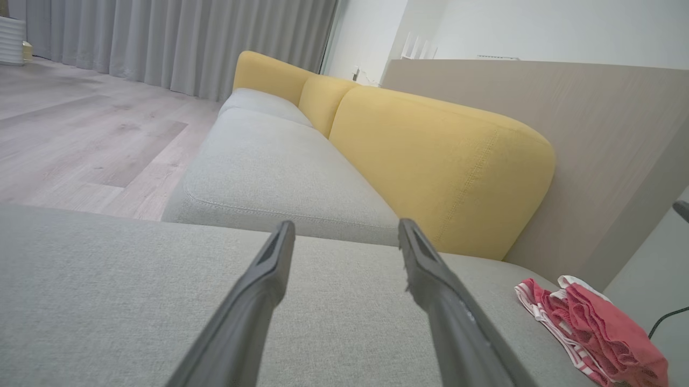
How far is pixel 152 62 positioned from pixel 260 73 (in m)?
1.44

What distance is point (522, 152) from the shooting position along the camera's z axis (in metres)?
0.61

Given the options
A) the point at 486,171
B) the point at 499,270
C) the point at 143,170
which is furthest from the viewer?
the point at 143,170

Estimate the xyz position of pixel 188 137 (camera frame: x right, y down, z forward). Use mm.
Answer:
(-1061, -464, 1771)

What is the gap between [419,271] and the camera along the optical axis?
0.08m

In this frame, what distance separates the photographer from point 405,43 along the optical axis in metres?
1.72

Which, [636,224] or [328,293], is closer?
[328,293]

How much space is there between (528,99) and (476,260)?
0.61m

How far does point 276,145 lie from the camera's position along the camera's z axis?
86.6 centimetres

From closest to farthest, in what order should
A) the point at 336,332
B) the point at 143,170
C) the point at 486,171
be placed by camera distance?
the point at 336,332 < the point at 486,171 < the point at 143,170

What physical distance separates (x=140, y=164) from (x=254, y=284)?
1502mm

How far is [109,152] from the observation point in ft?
4.01

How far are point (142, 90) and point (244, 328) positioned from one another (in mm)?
3419

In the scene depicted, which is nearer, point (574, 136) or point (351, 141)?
point (574, 136)

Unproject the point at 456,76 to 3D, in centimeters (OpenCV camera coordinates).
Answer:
(49.7, -57.4, 115.8)

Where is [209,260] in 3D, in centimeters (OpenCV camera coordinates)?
(-15.7, 6.5, 30.4)

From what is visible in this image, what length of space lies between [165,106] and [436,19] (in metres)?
2.31

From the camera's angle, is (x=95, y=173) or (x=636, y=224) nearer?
(x=636, y=224)

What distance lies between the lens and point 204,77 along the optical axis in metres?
3.09

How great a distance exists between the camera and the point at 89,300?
0.21m

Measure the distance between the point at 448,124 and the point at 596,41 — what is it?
73.6 cm

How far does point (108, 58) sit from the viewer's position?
8.885 ft

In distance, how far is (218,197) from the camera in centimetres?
51.8
